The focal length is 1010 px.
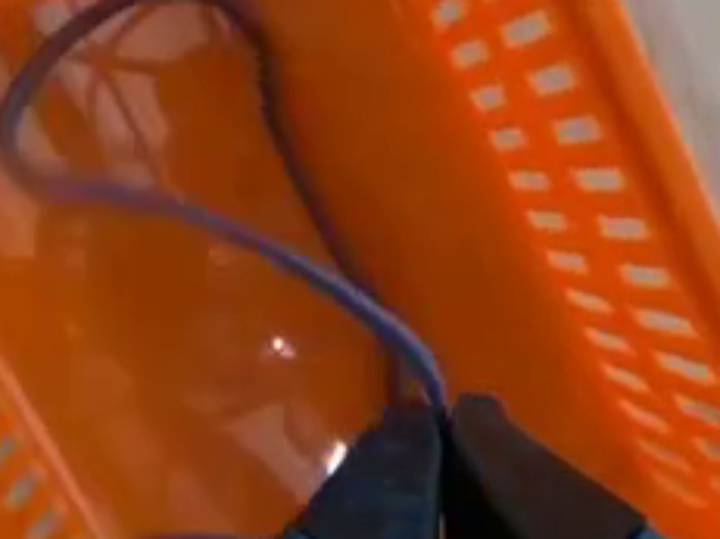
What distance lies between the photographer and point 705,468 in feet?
0.48

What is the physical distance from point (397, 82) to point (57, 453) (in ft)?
0.27

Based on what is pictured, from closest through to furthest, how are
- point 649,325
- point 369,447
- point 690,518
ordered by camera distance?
point 369,447
point 649,325
point 690,518

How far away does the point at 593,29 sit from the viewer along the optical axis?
0.11 metres

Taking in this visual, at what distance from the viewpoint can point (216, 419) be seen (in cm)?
17.1

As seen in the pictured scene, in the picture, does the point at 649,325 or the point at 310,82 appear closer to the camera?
the point at 649,325

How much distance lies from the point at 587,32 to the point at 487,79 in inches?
1.36

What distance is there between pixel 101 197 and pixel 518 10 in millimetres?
76

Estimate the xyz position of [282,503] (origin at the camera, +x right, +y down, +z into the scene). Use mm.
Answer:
(-13, 40, 173)

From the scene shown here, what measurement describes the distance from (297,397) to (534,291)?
0.142 ft

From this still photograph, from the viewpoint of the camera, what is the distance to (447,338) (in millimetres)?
170

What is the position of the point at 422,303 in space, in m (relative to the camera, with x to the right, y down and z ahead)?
(0.010, 0.006, 0.169)

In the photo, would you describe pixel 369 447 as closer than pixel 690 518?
Yes

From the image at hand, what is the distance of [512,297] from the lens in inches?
6.63

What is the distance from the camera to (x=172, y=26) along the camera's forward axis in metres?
0.16

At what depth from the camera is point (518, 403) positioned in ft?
0.56

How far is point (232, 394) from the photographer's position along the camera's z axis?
17.0 cm
